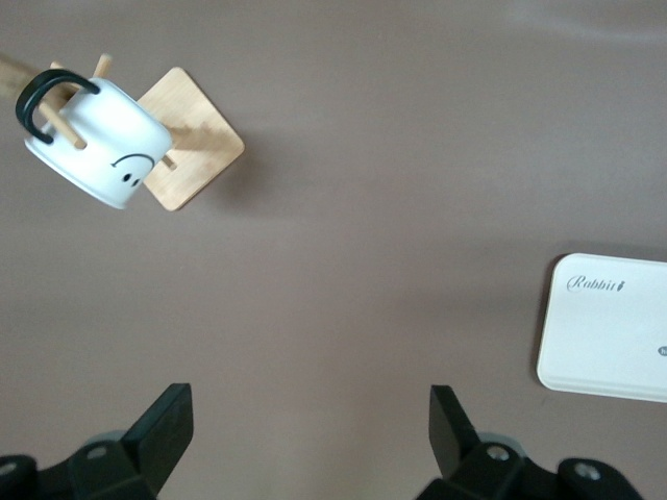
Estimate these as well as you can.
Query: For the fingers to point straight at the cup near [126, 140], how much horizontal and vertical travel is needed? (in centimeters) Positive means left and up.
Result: (+17.0, +14.4)
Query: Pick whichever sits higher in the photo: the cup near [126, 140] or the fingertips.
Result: The cup near [126, 140].
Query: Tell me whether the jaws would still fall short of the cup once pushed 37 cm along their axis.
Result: Nope.
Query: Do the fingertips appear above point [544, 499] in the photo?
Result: Yep.
